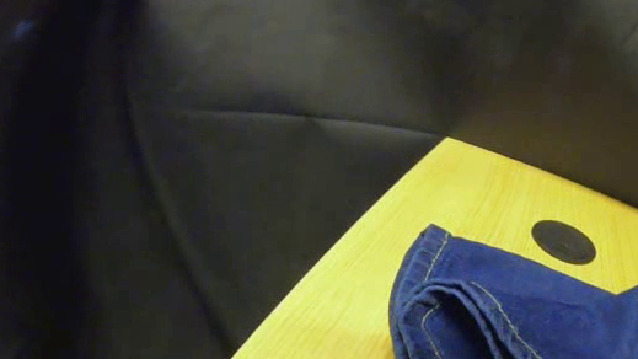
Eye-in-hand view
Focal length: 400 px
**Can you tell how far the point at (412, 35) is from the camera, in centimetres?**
It's roughly 37.0 centimetres from the lens.

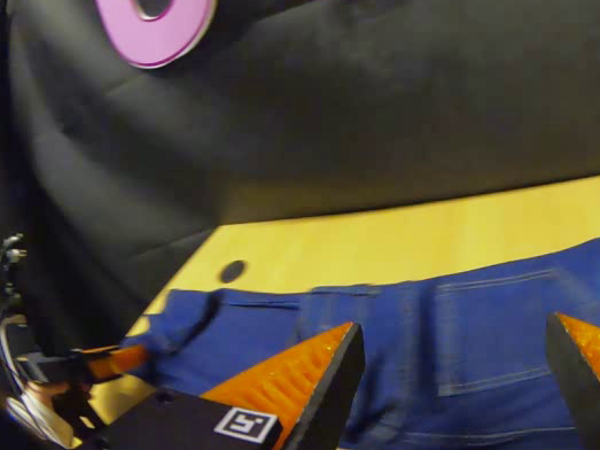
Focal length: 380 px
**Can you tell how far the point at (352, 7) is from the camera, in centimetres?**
It's roughly 35.7 centimetres from the lens.

